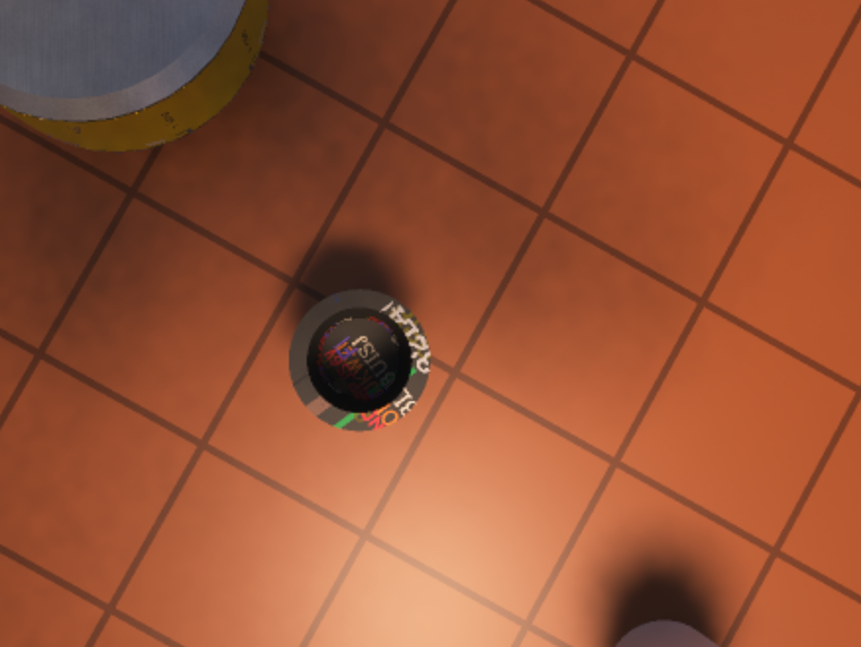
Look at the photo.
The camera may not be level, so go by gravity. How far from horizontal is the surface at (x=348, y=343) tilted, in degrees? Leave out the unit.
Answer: 0
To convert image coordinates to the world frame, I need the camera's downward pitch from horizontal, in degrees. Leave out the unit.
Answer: 84
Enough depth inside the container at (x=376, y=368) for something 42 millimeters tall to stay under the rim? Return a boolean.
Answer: false
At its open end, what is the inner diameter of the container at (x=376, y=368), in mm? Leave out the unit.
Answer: 26
